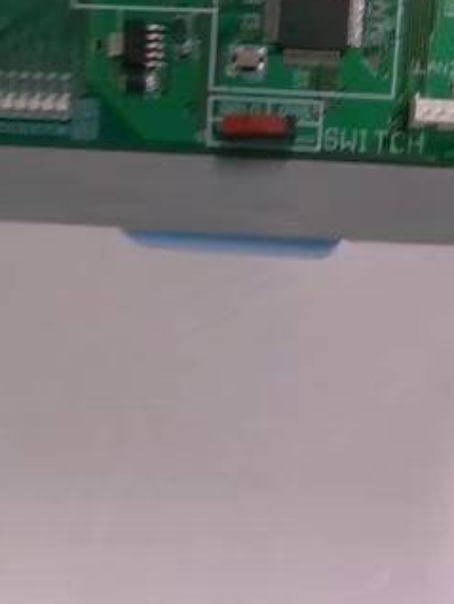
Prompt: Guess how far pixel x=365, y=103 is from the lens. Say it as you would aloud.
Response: one hundred nine millimetres

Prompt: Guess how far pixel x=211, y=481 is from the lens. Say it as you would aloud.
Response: two hundred fifty-seven millimetres

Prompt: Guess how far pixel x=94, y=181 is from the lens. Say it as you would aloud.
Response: one hundred thirteen millimetres

